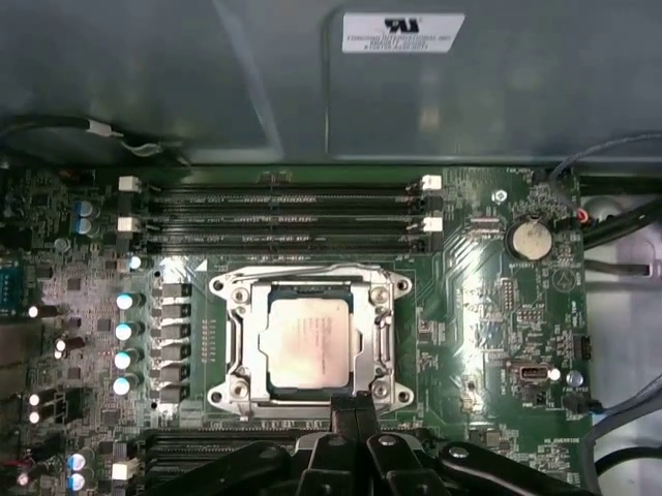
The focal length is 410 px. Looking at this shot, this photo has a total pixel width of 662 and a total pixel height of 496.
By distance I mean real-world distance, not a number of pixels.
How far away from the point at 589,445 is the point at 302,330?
147 millimetres

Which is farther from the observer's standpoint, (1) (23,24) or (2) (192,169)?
(2) (192,169)

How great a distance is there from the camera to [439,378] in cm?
20.7

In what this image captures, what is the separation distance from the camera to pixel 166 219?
21.0 centimetres

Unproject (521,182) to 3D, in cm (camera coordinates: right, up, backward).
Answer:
(10.2, 3.7, -21.6)

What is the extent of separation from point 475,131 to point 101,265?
0.192 metres

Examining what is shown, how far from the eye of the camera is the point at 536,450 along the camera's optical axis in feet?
0.673

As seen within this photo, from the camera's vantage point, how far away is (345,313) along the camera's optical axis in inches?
7.92

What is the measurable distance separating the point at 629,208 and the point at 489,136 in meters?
0.113

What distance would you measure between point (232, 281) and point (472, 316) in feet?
0.404

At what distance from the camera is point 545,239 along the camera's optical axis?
8.17 inches

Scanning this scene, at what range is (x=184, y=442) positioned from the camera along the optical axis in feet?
0.658

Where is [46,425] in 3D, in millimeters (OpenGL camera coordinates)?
(-141, -86, -202)

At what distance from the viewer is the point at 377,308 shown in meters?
0.204

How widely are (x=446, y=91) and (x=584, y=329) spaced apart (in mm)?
150

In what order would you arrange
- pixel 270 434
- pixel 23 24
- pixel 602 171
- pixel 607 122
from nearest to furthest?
1. pixel 23 24
2. pixel 607 122
3. pixel 270 434
4. pixel 602 171

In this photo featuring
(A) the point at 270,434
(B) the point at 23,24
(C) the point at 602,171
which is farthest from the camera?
(C) the point at 602,171

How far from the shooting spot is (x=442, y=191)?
0.707 feet

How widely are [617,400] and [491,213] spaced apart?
0.409 ft

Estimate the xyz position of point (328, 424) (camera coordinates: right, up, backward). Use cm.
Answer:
(0.0, -8.5, -20.3)

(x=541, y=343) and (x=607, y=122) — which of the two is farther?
(x=541, y=343)

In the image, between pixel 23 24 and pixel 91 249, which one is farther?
pixel 91 249

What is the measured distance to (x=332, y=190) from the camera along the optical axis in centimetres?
21.1
